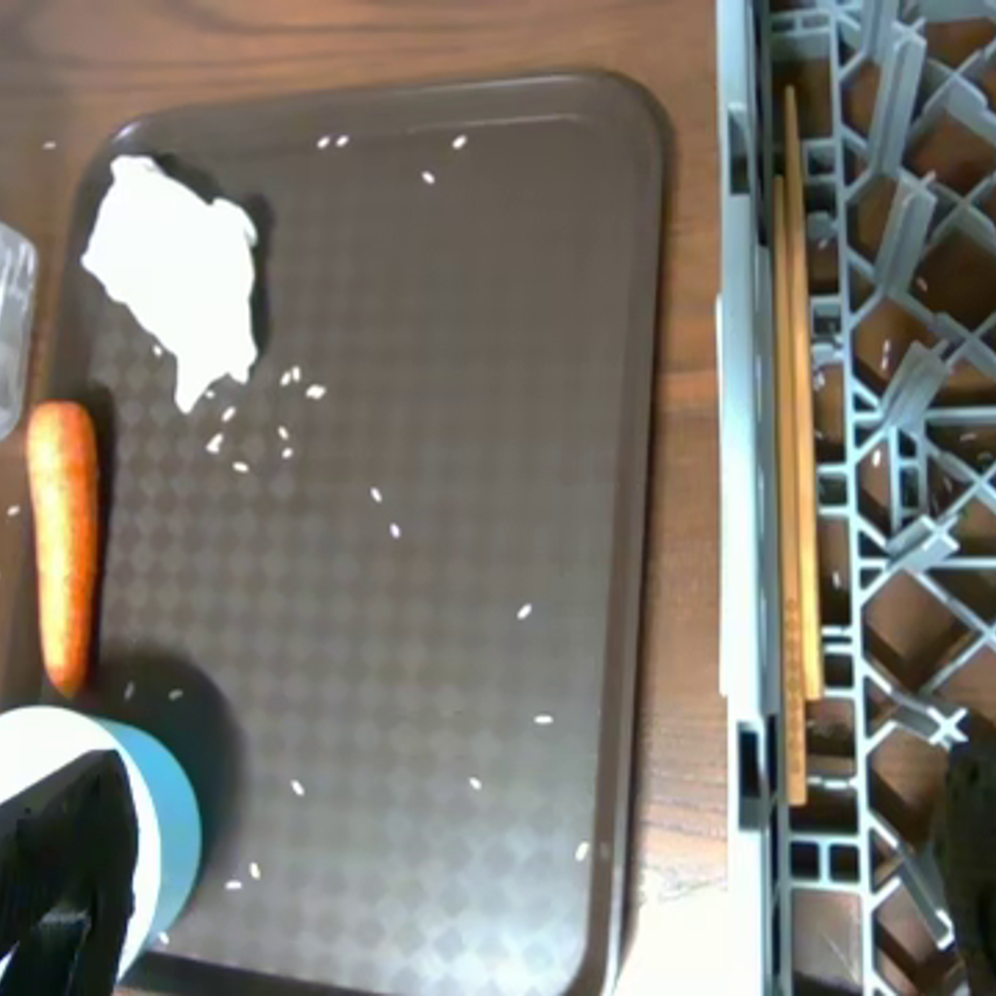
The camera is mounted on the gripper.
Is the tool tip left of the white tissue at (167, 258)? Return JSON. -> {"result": false}
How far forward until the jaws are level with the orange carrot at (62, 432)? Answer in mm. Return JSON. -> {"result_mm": 317}
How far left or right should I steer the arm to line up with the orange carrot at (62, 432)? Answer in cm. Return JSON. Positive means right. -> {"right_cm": -22.6}
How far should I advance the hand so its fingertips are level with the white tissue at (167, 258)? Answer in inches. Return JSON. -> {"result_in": 14.7}
